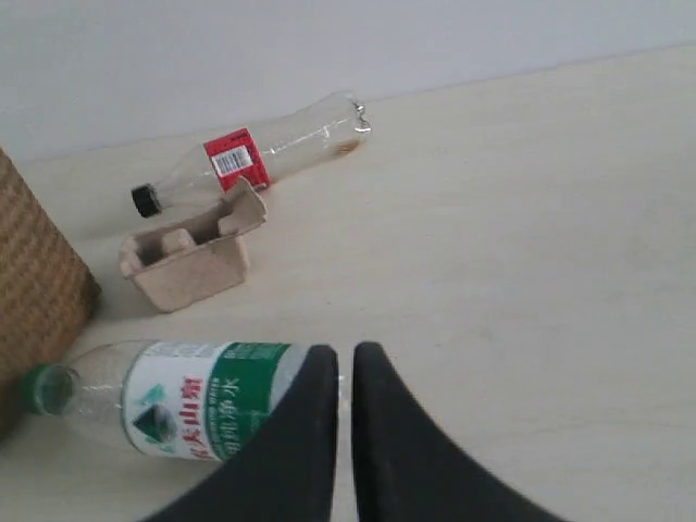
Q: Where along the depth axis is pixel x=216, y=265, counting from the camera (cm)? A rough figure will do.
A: about 43 centimetres
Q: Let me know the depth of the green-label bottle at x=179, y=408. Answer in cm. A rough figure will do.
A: about 28 centimetres
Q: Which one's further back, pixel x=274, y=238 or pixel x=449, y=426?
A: pixel x=274, y=238
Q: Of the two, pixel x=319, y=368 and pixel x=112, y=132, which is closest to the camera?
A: pixel x=319, y=368
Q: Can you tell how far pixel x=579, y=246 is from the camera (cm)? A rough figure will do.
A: about 38 centimetres
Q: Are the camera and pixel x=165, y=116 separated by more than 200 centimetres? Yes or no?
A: no
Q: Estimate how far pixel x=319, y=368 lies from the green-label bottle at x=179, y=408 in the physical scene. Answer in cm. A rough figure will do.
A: about 21 centimetres
